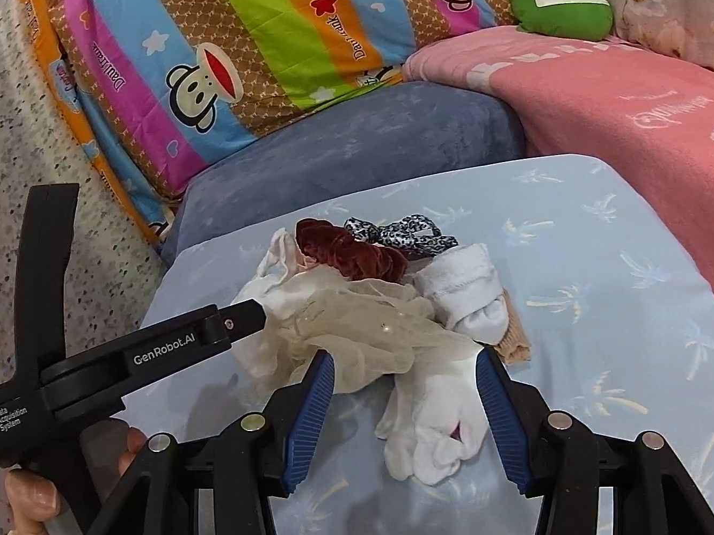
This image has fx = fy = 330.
real length of the dark red scrunchie: 7.6 centimetres.
depth of the grey floral sheet near (636, 346): 19.5 centimetres.
the dark red scrunchie est. width: 2.3 centimetres.
line length the dark red scrunchie near (320, 240) to the grey floral sheet near (636, 346): 23.4 centimetres.
nearest to cam (the dark red scrunchie|the green plush): The dark red scrunchie.
